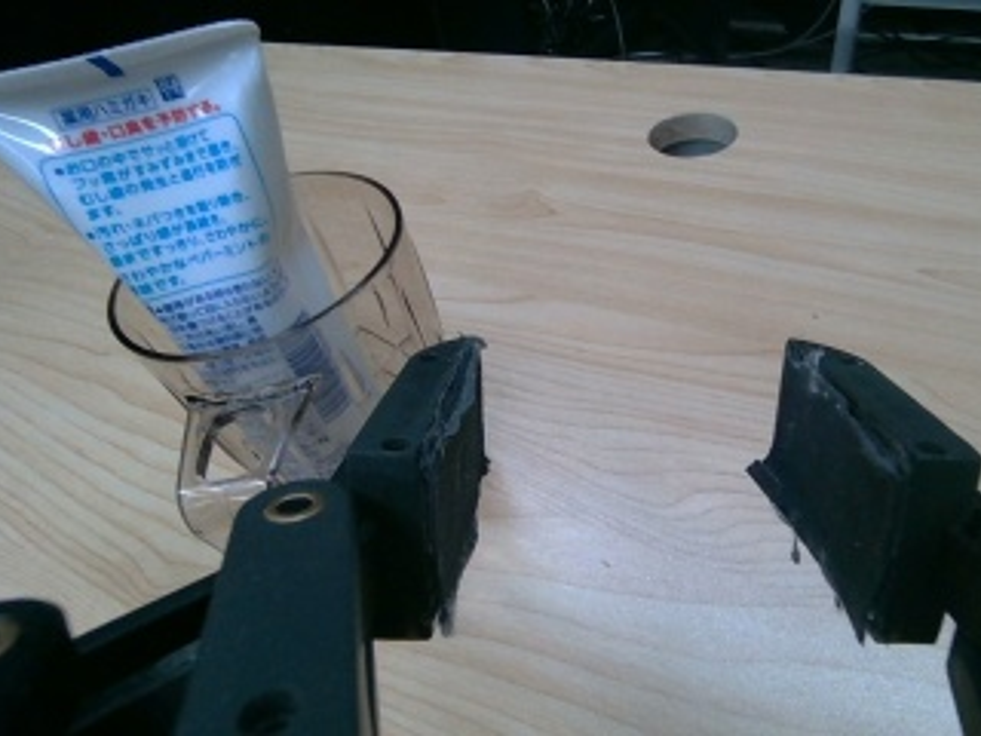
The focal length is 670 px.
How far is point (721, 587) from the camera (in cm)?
19.8
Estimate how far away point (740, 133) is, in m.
0.369
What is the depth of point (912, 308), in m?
0.263
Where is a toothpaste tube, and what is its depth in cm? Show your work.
Location: (130, 130)
Endpoints: (91, 57), (169, 332)
Size in pixels = sqrt((169 - 91)^2 + (332 - 57)^2) = 286 px
True size ≈ 5.6 cm
Distance = focal length * true size / size in pixels = 670 * 5.6 / 286 = 13.1 cm
